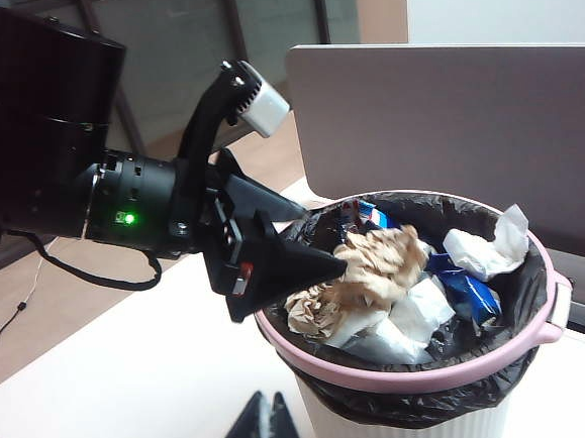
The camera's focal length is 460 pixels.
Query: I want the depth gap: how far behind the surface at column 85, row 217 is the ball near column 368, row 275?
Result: 8.1 centimetres.
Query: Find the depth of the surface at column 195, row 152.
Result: 27.1 centimetres.
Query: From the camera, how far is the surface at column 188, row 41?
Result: 322.8 centimetres.
